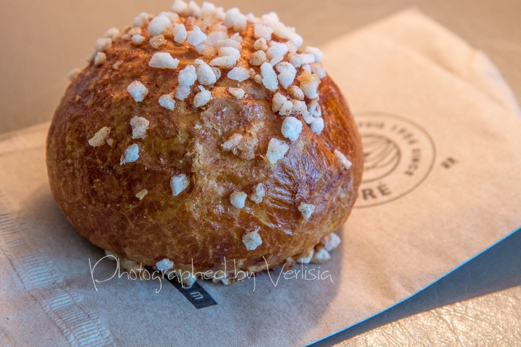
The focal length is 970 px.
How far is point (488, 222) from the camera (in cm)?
32.0
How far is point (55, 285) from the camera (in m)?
0.295
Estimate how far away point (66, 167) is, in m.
0.298
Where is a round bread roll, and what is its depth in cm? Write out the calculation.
Pixel: (206, 145)
Opposite edges: (52, 127), (362, 165)
Apparent span = √((362 − 52)² + (165 − 127)²) = 312 px
True span ≈ 9.3 cm
Depth = focal length × true span ÷ apparent span = 970 × 9.3 ÷ 312 = 28.9 cm
